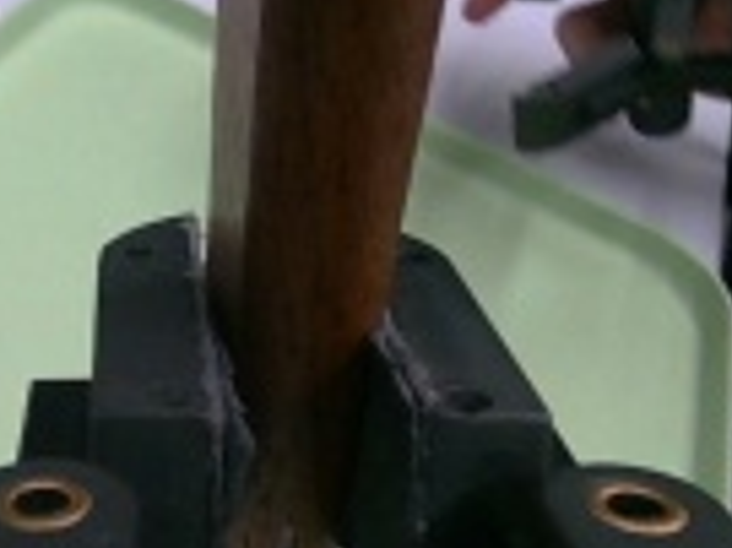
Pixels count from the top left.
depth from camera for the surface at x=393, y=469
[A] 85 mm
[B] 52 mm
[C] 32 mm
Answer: [A]
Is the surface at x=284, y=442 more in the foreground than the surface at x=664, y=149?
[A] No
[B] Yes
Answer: [B]
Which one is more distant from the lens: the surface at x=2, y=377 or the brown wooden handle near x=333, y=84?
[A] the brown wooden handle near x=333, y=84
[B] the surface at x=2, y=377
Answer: [B]
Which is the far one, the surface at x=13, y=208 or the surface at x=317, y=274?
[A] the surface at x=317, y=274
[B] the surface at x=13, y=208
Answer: [B]
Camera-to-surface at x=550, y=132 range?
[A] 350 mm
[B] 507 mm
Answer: [A]
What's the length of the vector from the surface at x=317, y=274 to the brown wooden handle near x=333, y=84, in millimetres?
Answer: 15 mm
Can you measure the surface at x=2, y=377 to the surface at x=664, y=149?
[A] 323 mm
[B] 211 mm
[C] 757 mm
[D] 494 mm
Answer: [A]
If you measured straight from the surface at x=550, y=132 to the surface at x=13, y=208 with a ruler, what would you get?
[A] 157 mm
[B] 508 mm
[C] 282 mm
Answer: [A]
